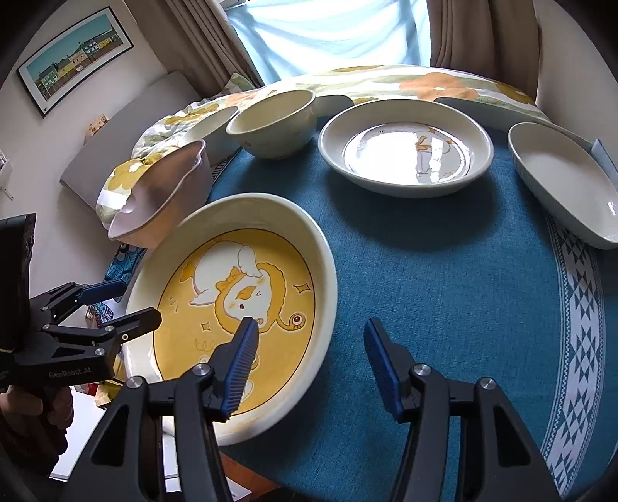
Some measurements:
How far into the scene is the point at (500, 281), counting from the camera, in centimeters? 12.5 cm or so.
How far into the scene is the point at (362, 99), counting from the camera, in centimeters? 62.4 cm or so.
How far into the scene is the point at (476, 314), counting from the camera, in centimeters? 12.3 cm or so.
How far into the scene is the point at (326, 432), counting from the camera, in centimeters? 11.9 cm or so.
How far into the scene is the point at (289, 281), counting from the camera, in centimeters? 16.9 cm or so.
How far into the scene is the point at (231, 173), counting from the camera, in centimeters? 29.0 cm or so.
